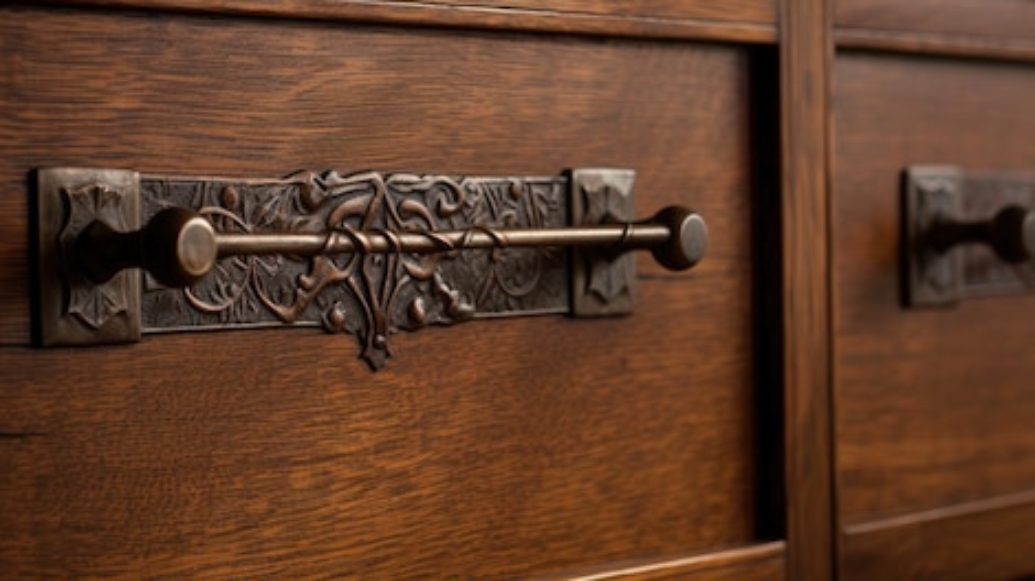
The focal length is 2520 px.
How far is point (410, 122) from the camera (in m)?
0.607
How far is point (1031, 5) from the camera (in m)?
0.745
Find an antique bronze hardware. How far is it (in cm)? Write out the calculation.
Pixel: (340, 249)
Endpoints: (42, 256), (703, 243)
Apparent size = √((703 − 42)² + (256 − 243)²) = 661 px
Physical size ≈ 15.4 cm
Distance from the camera = focal length × physical size ÷ apparent size = 2520 × 15.4 ÷ 661 = 58.7 cm
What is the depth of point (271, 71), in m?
0.584
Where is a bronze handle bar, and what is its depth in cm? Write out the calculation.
Pixel: (203, 247)
Endpoints: (80, 247), (705, 234)
Apparent size = √((705 − 80)² + (247 − 234)²) = 625 px
Physical size ≈ 13.6 cm
Distance from the camera = focal length × physical size ÷ apparent size = 2520 × 13.6 ÷ 625 = 54.8 cm
